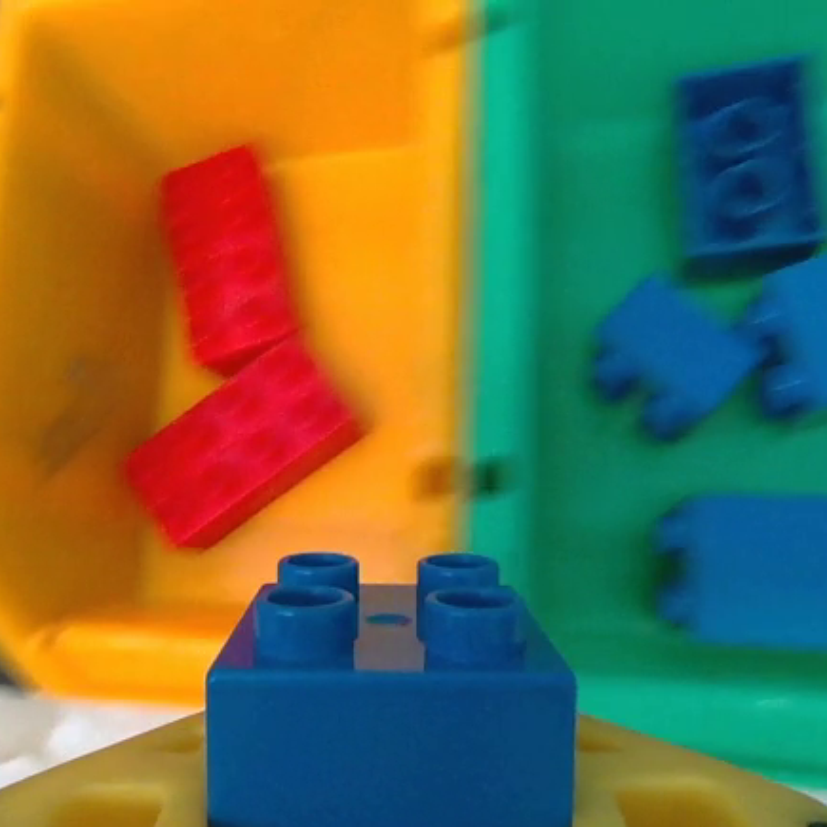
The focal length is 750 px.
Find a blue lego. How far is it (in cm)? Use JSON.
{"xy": [390, 769], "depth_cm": 6.1}
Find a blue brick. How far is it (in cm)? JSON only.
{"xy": [744, 128], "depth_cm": 18.2}
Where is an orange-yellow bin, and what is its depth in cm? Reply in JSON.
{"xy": [59, 362], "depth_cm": 19.4}
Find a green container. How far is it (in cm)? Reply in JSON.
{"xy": [580, 189], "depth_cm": 20.8}
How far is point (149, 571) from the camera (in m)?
0.23
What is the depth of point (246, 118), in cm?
21.4
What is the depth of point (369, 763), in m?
0.06
